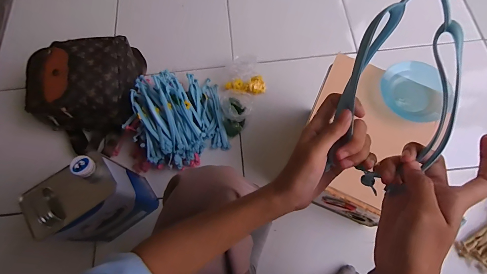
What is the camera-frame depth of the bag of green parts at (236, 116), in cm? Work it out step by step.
Opposite edges: (232, 91), (232, 137)
Actual size across the view ≈ 13.0 cm
Apparent size = 137 − 91 = 46 px
Focal length ≈ 280 px
Depth = focal length × actual size / apparent size = 280 × 13.0 / 46 = 79.1 cm
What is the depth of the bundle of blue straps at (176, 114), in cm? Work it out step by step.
Opposite edges: (122, 126), (224, 126)
Actual size across the view ≈ 27.6 cm
Apparent size = 224 − 122 = 102 px
Depth = focal length × actual size / apparent size = 280 × 27.6 / 102 = 75.8 cm
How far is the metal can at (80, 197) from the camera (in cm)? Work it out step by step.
Opposite edges: (33, 237), (139, 174)
Actual size across the view ≈ 26.4 cm
Apparent size = √((139 − 33)² + (237 − 174)²) = 123 px
Depth = focal length × actual size / apparent size = 280 × 26.4 / 123 = 60.1 cm
